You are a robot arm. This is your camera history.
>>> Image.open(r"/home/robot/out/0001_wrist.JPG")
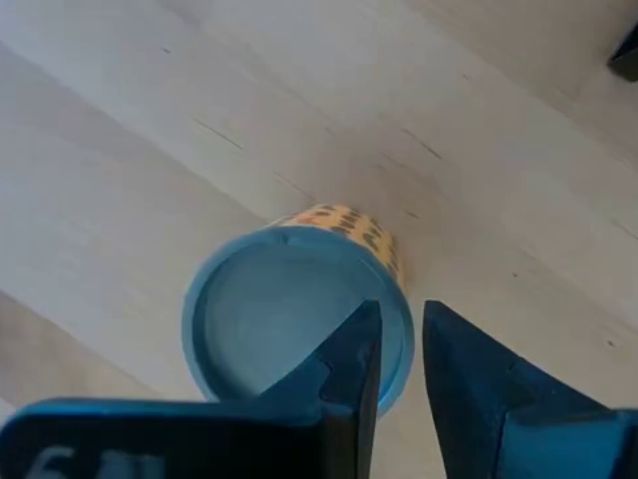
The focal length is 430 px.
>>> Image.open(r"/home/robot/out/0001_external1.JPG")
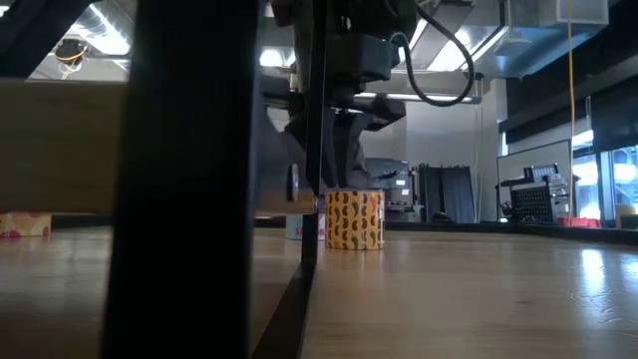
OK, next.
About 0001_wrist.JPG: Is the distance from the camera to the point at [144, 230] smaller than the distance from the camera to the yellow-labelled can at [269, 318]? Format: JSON {"value": false}
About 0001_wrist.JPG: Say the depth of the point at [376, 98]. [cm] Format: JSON {"value_cm": 16}
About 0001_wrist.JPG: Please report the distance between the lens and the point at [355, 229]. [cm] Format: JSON {"value_cm": 14}
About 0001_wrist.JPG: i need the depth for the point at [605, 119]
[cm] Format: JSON {"value_cm": 14}
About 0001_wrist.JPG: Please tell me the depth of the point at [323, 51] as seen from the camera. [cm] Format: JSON {"value_cm": 16}
